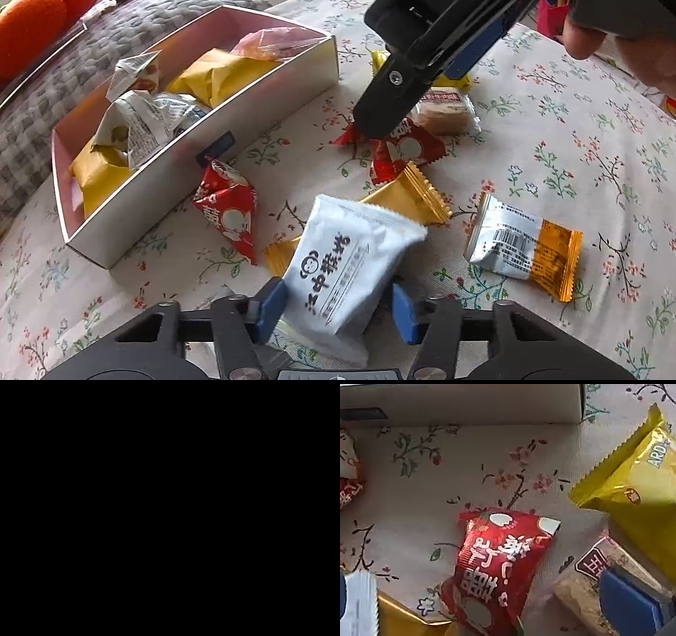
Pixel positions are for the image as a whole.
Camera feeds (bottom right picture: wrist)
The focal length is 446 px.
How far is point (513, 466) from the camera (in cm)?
23.2
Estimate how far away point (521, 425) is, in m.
0.24
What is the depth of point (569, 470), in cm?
22.4
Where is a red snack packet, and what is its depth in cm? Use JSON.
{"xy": [497, 578], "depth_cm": 17.7}
